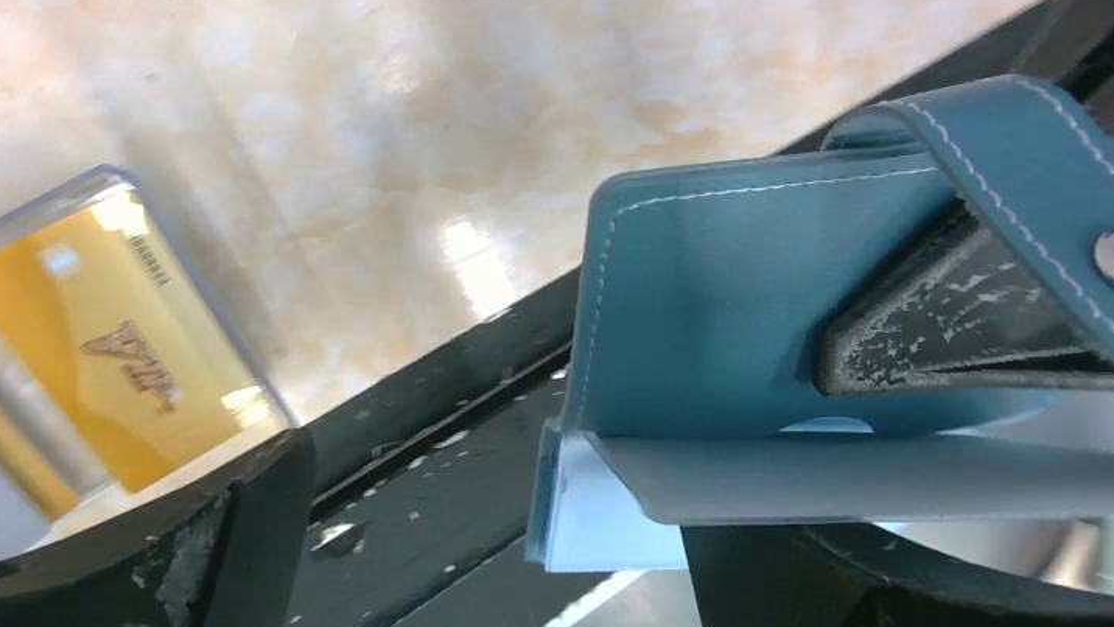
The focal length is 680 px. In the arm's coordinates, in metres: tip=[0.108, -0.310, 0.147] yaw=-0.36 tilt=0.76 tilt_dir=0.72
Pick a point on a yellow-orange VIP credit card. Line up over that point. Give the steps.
Yellow-orange VIP credit card: pixel (81, 293)
Spot straight below the gripper: (351, 346)
Offset right in the picture: about -0.088 m
Offset up in the picture: about 0.028 m
Picture right, in the arm's axes = (cos(yaw), sin(yaw)) = (cos(-0.36), sin(-0.36)) = (0.936, -0.352)
Picture up, in the arm's axes = (-sin(yaw), cos(yaw)) = (0.352, 0.936)
Move = offset right * picture right + offset up * picture up = -0.088 * (0.936, -0.352) + 0.028 * (0.352, 0.936) = (-0.073, 0.057) m
Target = tip + move = (0.108, -0.310) + (-0.073, 0.057) = (0.035, -0.253) m
Length of the move = sqrt((-0.073)^2 + 0.057^2) = 0.093 m
Lined up already (within 0.02 m)? 0.093 >= 0.02, so no
